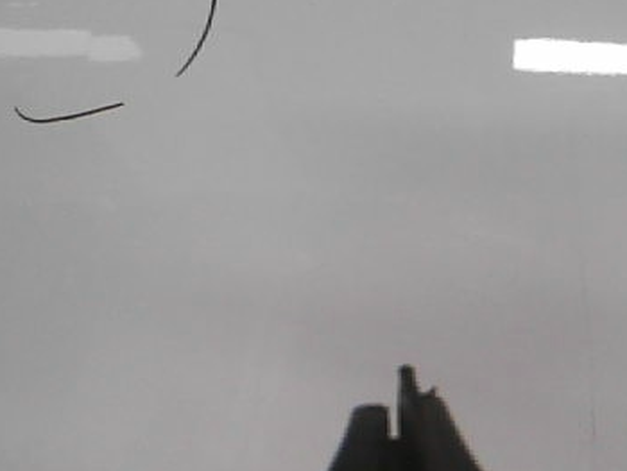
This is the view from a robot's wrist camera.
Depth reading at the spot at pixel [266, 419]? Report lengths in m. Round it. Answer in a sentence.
From where the picture was taken, the spot at pixel [266, 419] is about 0.37 meters away.

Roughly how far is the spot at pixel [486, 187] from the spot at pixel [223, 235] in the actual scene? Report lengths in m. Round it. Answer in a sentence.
The actual distance between the spot at pixel [486, 187] and the spot at pixel [223, 235] is close to 0.11 meters.

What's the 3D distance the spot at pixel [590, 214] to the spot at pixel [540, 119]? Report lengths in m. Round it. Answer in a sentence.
The distance from the spot at pixel [590, 214] to the spot at pixel [540, 119] is 0.04 meters.

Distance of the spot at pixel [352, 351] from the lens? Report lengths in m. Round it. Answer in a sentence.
The camera sees the spot at pixel [352, 351] at a depth of 0.36 meters.

